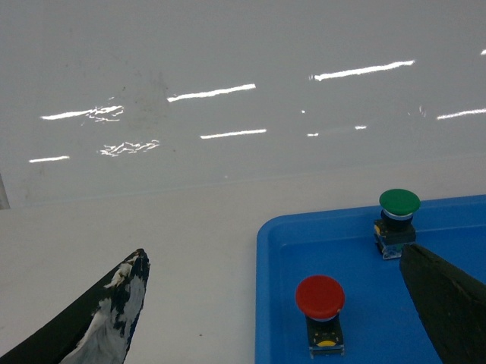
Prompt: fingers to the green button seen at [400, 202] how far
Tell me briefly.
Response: 10.0 inches from the fingertips.

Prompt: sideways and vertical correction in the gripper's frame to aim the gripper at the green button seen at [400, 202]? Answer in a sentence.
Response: The gripper should go 5.7 inches to the right and 3.9 inches down.

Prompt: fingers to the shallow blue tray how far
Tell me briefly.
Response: 11.6 inches from the fingertips.

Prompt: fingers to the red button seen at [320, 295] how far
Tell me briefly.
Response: 6.2 inches from the fingertips.

